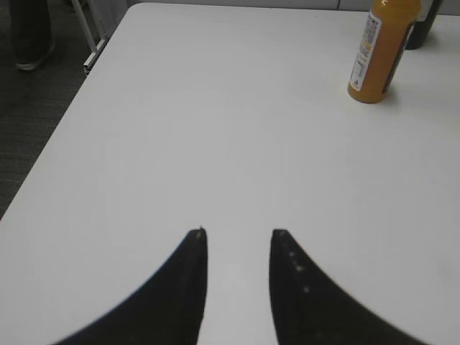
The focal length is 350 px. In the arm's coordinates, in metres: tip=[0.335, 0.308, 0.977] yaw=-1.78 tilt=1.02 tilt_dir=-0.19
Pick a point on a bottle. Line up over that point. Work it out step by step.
Bottle: at (392, 18)
Spot straight below the gripper: below the picture
Gap right in the picture ≈ 0.174 m
Gap up in the picture ≈ 0.332 m
Picture right, in the arm's axes = (cos(yaw), sin(yaw)) = (cos(-1.78), sin(-1.78)) = (-0.208, -0.978)
Picture up, in the arm's axes = (-sin(yaw), cos(yaw)) = (0.978, -0.208)
Move = gap right × picture right + gap up × picture up = 0.174 × (-0.208, -0.978) + 0.332 × (0.978, -0.208) = (0.289, -0.239) m
New position = tip + move = (0.335, 0.308) + (0.289, -0.239) = (0.624, 0.069) m
Distance to move = √(0.289² + (-0.239)²) = 0.375 m
Lined up before the move (within 0.02 m)? 0.375 ≥ 0.02, so no
